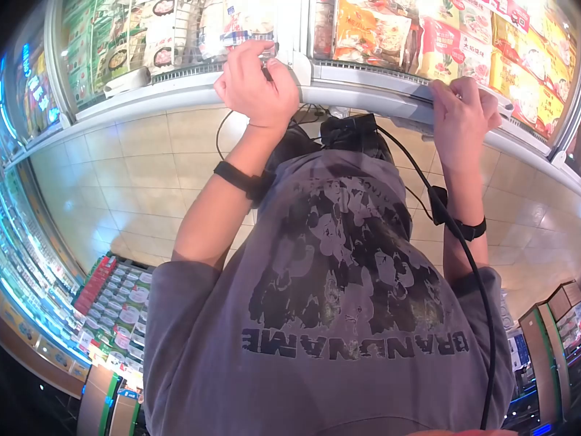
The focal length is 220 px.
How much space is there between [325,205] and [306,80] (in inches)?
7.14

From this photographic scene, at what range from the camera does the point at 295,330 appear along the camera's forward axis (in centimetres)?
17.7

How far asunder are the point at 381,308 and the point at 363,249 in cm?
9.2

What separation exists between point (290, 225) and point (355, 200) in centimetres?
13.6

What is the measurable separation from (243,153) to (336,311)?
23.5 centimetres

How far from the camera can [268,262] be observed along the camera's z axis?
9.66 inches

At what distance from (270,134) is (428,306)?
0.984ft

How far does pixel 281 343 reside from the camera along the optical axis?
0.169m

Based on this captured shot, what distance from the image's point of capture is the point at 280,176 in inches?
19.20

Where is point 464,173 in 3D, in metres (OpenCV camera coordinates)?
(0.229, -0.060, 0.226)

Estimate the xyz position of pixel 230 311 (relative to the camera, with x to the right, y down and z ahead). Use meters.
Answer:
(-0.062, 0.093, 0.205)

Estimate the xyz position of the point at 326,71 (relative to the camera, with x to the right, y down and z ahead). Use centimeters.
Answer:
(4.8, -20.9, 26.6)

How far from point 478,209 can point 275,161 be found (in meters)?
0.444

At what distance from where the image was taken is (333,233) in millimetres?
277

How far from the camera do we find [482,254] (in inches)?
9.70

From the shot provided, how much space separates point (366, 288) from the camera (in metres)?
0.220

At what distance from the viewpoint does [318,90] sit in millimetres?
275

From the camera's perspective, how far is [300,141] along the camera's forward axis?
22.86 inches
